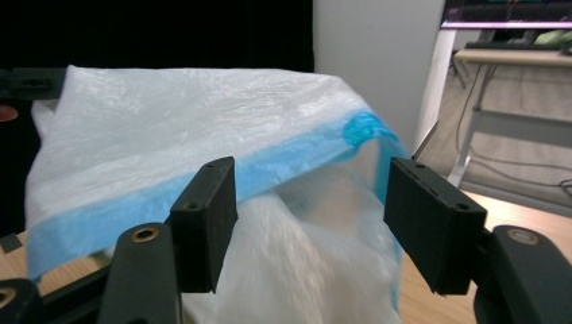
Q: Is the surface at (358, 65) nearer than 3.3 feet to the camera or not?
A: no
Q: How far is the surface at (95, 57) from where the picture was taken?
A: 3.5 feet
Q: Which sits further from the lens, the surface at (367, 18) or the surface at (198, 182)?
A: the surface at (367, 18)
Q: Who's farther from the camera here, the surface at (466, 273) or the surface at (530, 146)?
A: the surface at (530, 146)
Q: What's the camera's distance to the surface at (466, 116)?
A: 8.4 feet
